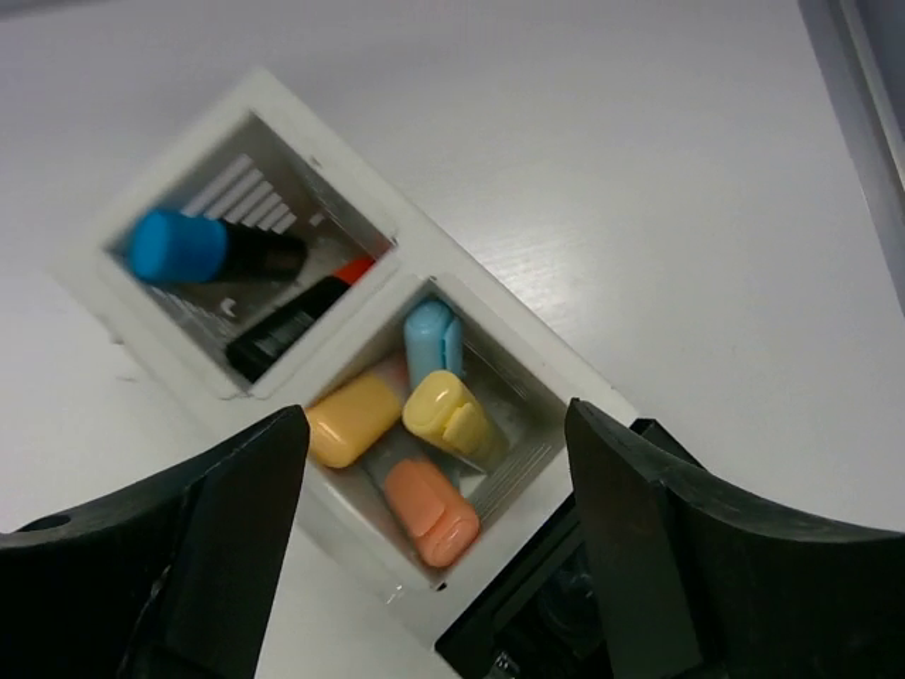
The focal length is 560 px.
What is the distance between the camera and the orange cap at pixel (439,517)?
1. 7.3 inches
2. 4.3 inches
1

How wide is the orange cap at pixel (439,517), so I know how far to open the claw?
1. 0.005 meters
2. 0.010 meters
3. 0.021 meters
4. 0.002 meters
3

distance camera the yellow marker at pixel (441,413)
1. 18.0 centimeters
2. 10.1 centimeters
1

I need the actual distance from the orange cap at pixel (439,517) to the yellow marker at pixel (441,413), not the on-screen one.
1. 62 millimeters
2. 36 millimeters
2

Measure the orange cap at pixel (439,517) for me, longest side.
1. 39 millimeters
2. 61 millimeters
1

